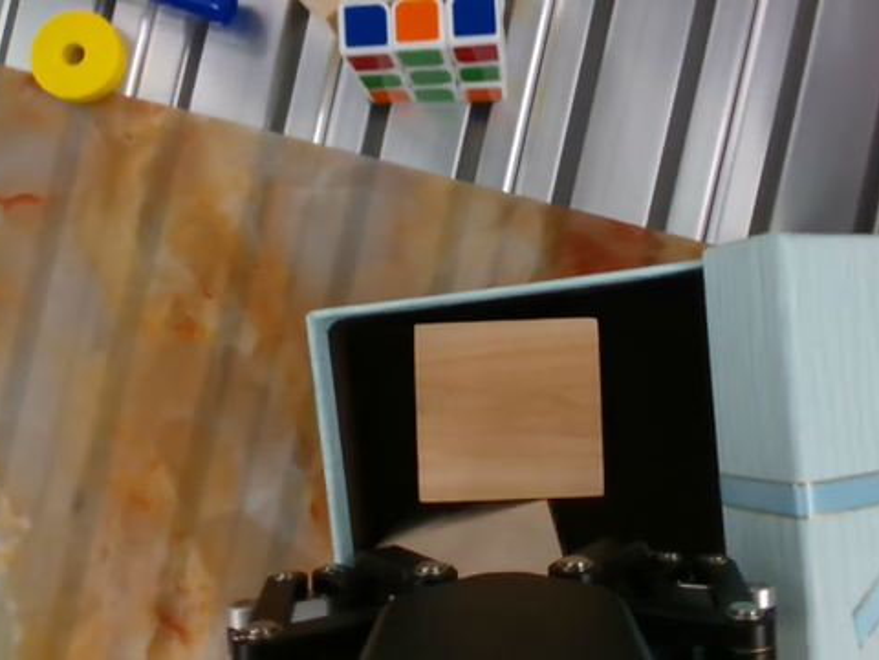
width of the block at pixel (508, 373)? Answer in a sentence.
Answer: The real width of the block at pixel (508, 373) is roughly 5.9 cm.
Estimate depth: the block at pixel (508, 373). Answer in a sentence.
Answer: The scene depth at the block at pixel (508, 373) is 26.7 cm.
